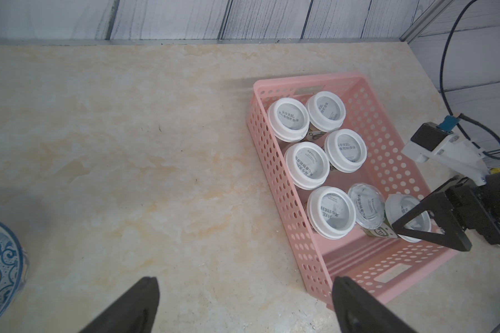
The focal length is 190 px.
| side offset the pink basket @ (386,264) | right: 0.24 m |
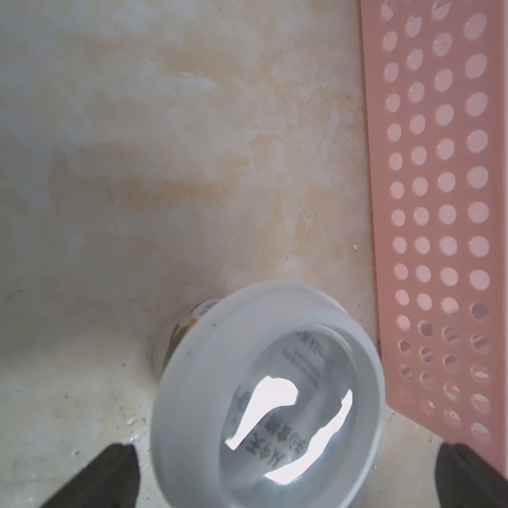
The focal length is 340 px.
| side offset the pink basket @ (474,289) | right: 0.09 m |
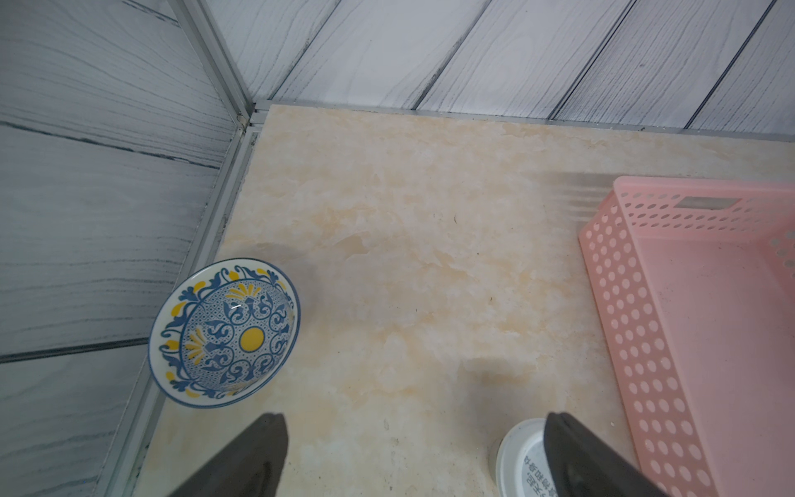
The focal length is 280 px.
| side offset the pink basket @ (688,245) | right: 0.36 m |
